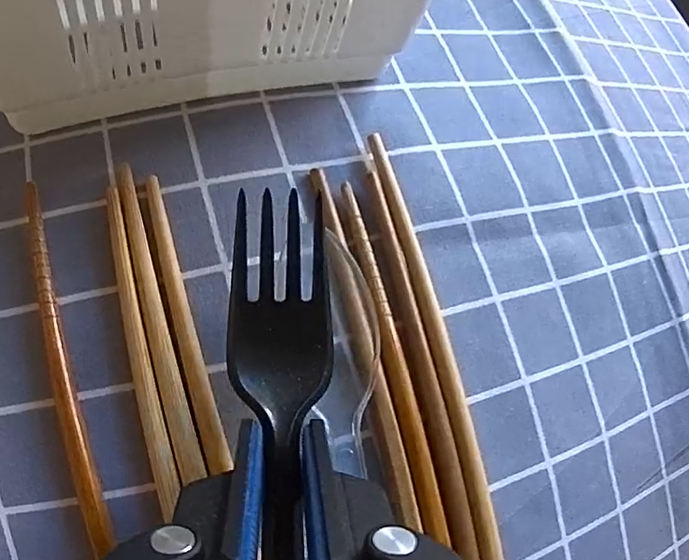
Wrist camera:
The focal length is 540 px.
depth reading for the surface at (308, 34): 14.6 centimetres
depth reading for the surface at (303, 406): 12.1 centimetres
depth reading for the surface at (129, 498): 12.3 centimetres
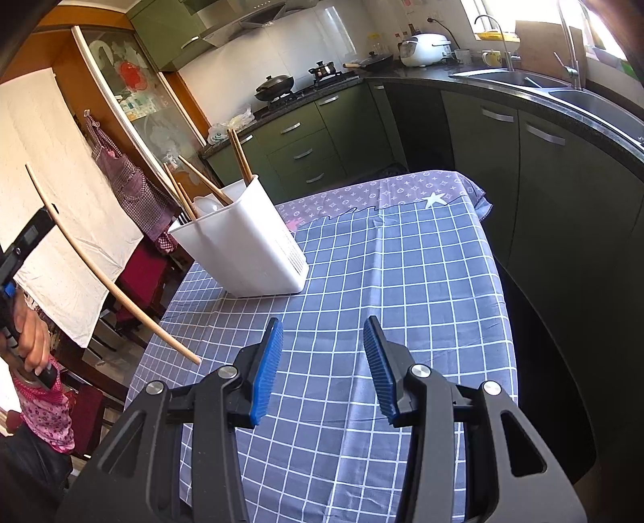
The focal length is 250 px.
depth reading for the surface at (192, 400): 6.8 centimetres
depth reading for the surface at (274, 69): 159.0 centimetres
depth reading for the surface at (255, 239): 26.6 centimetres
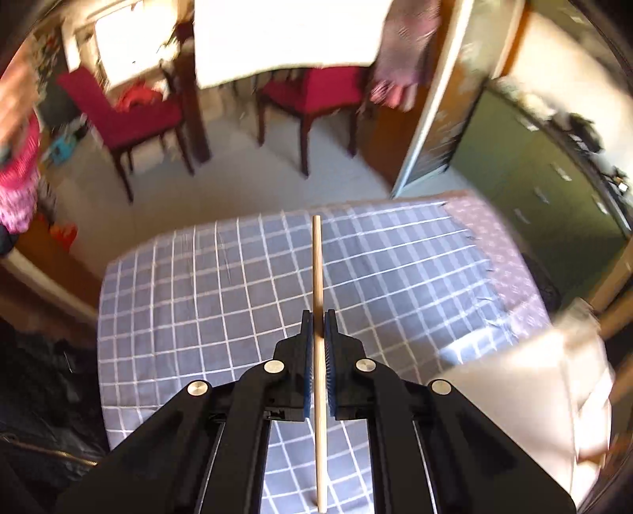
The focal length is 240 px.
depth reading for the surface at (319, 99): 98.8 centimetres
depth reading for the surface at (410, 338): 20.9 centimetres
depth reading for the surface at (328, 123): 174.3 centimetres
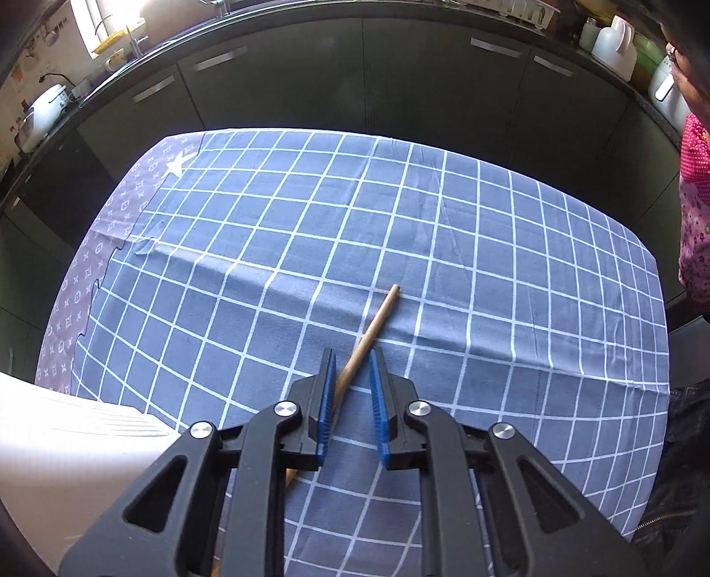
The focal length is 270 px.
depth reading for the surface at (395, 235): 15.8 centimetres
depth reading for the surface at (446, 503): 4.3 centimetres
depth reading for the surface at (271, 193): 17.7 centimetres
